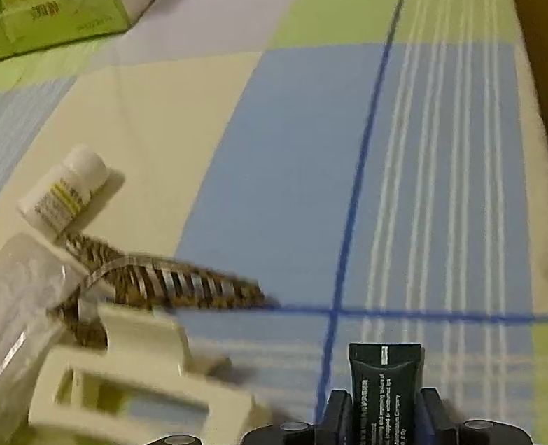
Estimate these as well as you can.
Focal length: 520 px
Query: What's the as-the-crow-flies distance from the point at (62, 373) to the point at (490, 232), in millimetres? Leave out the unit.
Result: 174
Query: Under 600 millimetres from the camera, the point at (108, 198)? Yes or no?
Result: Yes.
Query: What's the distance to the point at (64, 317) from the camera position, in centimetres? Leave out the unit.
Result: 19.8
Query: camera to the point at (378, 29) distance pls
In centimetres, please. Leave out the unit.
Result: 29.7
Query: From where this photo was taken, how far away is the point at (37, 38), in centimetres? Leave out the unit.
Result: 38.8
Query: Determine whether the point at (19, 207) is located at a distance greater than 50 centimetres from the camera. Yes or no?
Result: No.
